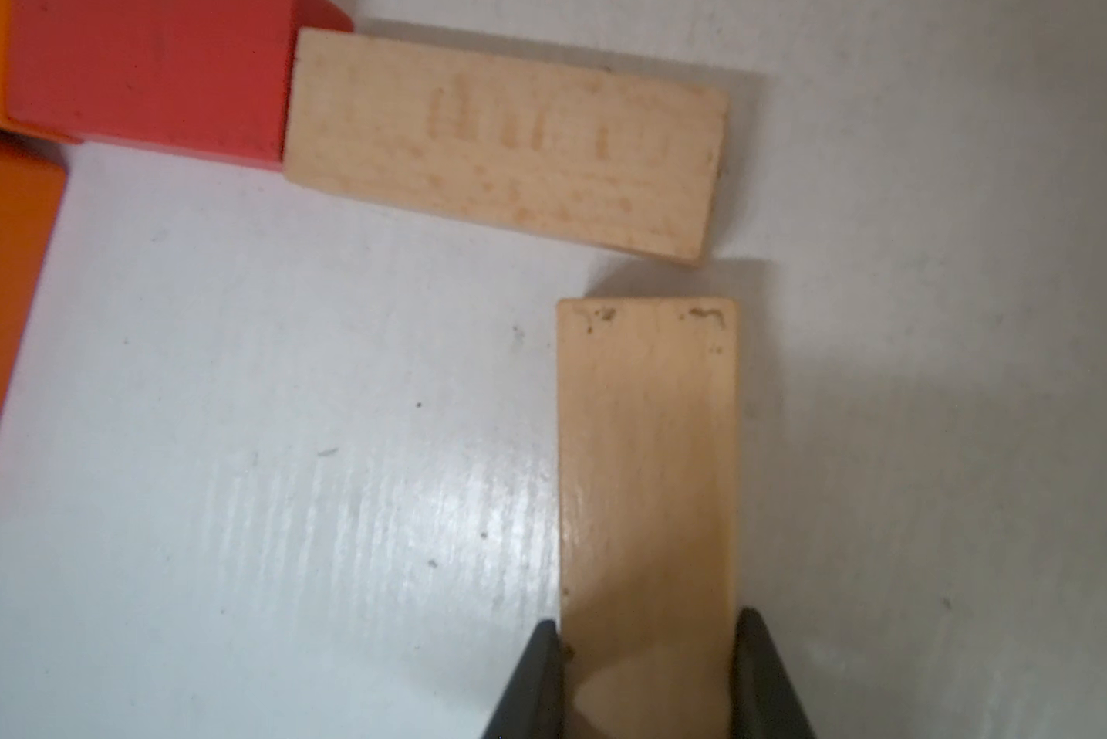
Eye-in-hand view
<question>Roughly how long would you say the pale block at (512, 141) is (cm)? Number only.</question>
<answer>7.5</answer>
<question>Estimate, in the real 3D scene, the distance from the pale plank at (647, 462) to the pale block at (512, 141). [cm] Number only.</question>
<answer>5.3</answer>
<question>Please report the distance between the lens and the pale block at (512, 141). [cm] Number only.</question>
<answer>8.5</answer>
